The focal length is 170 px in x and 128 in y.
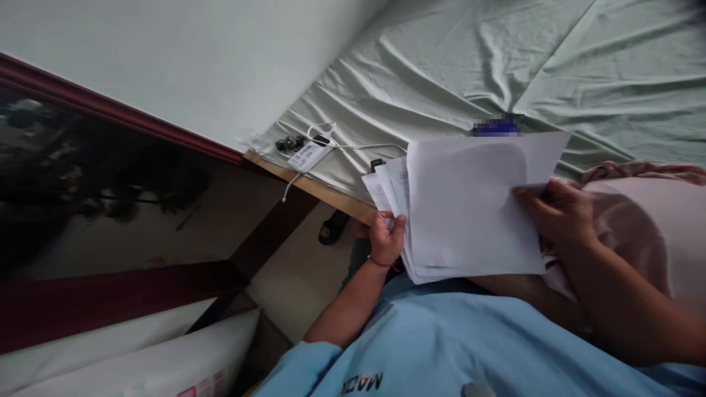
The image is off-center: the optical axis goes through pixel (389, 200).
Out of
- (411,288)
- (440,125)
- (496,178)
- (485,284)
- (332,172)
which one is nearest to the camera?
(496,178)

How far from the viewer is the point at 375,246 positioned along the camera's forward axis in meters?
0.32

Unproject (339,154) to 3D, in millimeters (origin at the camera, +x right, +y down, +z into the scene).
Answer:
(-140, -170, 481)

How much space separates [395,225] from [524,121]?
0.39 meters

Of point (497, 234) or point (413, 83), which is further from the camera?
point (413, 83)

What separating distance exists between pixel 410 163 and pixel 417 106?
307 millimetres

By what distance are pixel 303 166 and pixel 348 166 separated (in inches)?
5.15

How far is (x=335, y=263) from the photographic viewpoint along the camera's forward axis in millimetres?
938

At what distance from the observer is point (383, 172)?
0.975 feet

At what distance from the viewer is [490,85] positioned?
0.41 metres

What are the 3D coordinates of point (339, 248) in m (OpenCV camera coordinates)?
(-0.275, 0.342, 0.941)

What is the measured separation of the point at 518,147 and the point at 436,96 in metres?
0.34

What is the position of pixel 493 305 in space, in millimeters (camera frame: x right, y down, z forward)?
(142, 188, 236)

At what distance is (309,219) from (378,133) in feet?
2.92

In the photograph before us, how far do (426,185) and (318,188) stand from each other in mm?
310

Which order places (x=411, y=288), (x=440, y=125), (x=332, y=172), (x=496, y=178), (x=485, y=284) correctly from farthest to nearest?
(x=332, y=172) → (x=440, y=125) → (x=411, y=288) → (x=485, y=284) → (x=496, y=178)

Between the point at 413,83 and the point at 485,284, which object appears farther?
the point at 413,83

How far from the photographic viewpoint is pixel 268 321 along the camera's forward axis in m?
1.01

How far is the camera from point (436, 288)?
0.34 m

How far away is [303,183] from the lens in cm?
49.7

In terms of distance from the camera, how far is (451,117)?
42.4 centimetres

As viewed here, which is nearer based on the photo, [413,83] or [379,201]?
[379,201]

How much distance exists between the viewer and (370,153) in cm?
45.4
